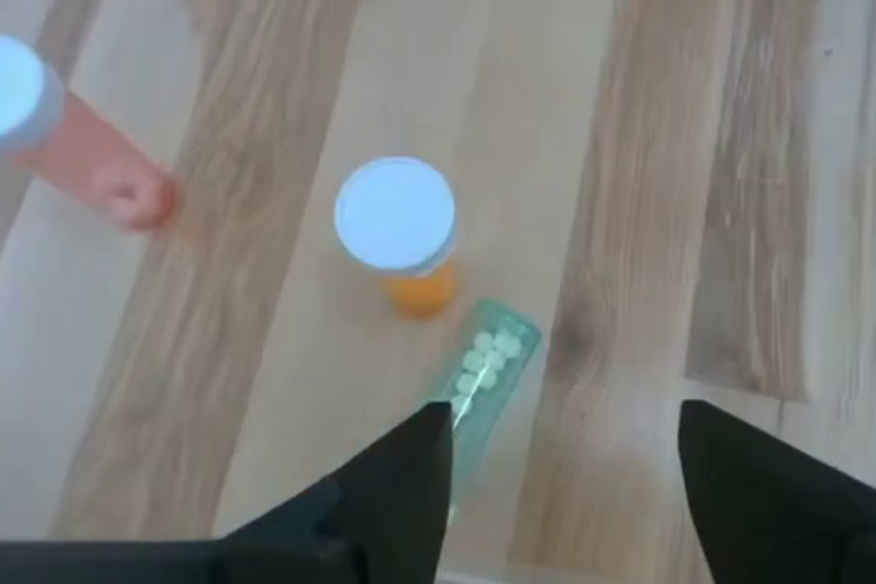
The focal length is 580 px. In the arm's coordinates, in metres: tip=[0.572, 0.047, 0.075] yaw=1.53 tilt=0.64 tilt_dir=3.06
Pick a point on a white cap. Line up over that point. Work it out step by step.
White cap: at (396, 224)
Where the gripper would land: (519, 444)
Gap right in the image ≈ -0.032 m
Gap up in the image ≈ 0.042 m
Image right, in the arm's axes = (cos(yaw), sin(yaw)) = (cos(1.53), sin(1.53)) = (0.041, 0.999)
Image up, in the arm's axes = (-sin(yaw), cos(yaw)) = (-0.999, 0.041)
Move = gap right × image right + gap up × image up = -0.032 × (0.041, 0.999) + 0.042 × (-0.999, 0.041) = (-0.043, -0.030) m
New position = tip + move = (0.572, 0.047) + (-0.043, -0.030) = (0.529, 0.017) m
Length of the move = √((-0.043)² + (-0.030)²) = 0.052 m
Lined up before moving (within 0.02 m)? 0.052 ≥ 0.02, so no
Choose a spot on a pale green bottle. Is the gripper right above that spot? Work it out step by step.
Pale green bottle: at (488, 363)
Where the gripper would land: (519, 444)
Gap right in the image ≈ -0.010 m
Gap up in the image ≈ 0.025 m
Image right, in the arm's axes = (cos(yaw), sin(yaw)) = (cos(1.53), sin(1.53)) = (0.041, 0.999)
Image up, in the arm's axes = (-sin(yaw), cos(yaw)) = (-0.999, 0.041)
Move = gap right × image right + gap up × image up = -0.010 × (0.041, 0.999) + 0.025 × (-0.999, 0.041) = (-0.025, -0.009) m
New position = tip + move = (0.572, 0.047) + (-0.025, -0.009) = (0.547, 0.038) m
Length of the move = √((-0.025)² + (-0.009)²) = 0.027 m
Lined up (within 0.02 m)? 0.027 ≥ 0.02, so no
